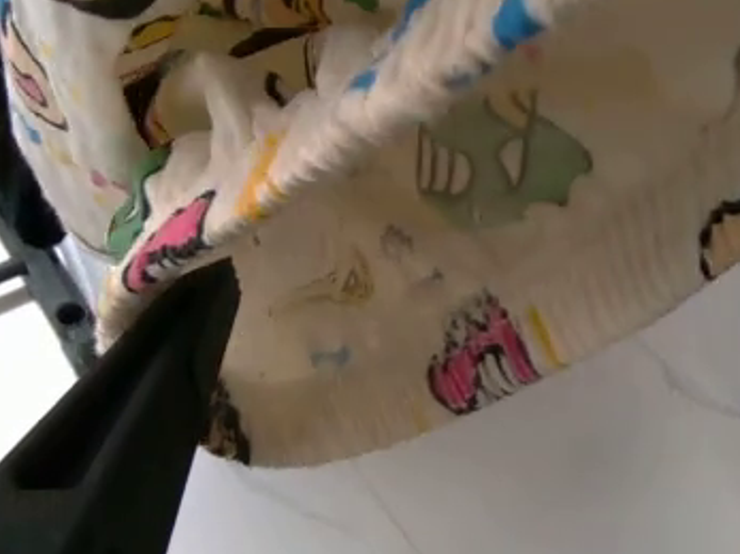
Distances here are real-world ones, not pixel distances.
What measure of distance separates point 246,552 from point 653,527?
399mm

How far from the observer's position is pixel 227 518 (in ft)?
2.027

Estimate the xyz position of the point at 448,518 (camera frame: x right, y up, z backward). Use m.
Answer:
(0.075, -0.230, -0.646)

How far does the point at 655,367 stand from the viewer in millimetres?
774

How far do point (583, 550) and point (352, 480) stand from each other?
0.234 metres

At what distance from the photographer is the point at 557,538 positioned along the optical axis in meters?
0.651

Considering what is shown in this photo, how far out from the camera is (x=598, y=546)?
652 mm

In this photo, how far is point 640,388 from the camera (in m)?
0.757

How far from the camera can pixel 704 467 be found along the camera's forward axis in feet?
2.349

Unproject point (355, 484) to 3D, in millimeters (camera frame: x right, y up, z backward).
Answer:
(-13, -196, -651)

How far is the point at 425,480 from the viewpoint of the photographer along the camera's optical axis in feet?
2.174

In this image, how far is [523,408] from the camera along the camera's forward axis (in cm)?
72.0

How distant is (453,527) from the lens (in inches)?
25.25

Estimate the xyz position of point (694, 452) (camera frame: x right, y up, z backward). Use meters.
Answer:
(0.356, -0.194, -0.725)
